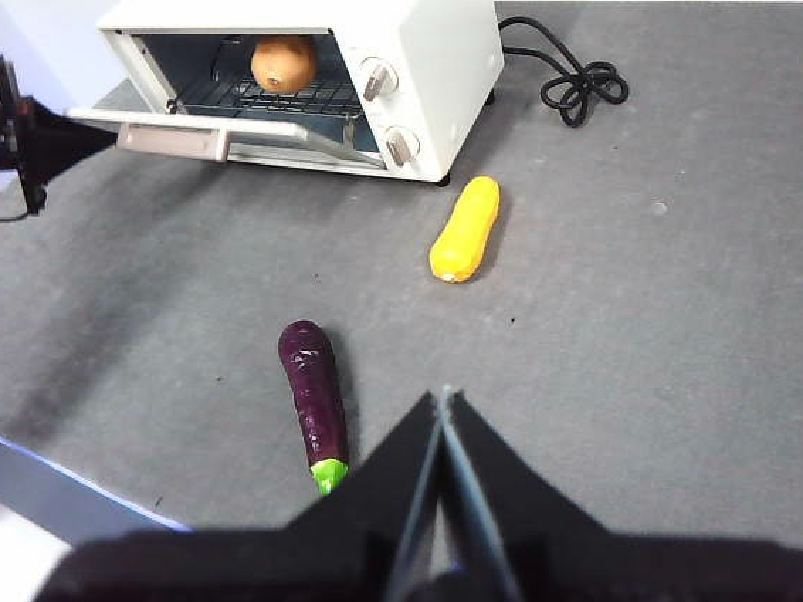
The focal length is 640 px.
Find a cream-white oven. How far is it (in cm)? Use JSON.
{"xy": [409, 29], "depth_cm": 55.0}
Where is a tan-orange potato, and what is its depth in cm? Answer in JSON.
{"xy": [281, 64], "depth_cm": 62.0}
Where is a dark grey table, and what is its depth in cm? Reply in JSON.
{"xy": [693, 301], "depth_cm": 53.8}
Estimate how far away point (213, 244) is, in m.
0.718
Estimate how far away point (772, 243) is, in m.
0.558
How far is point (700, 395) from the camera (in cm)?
48.6
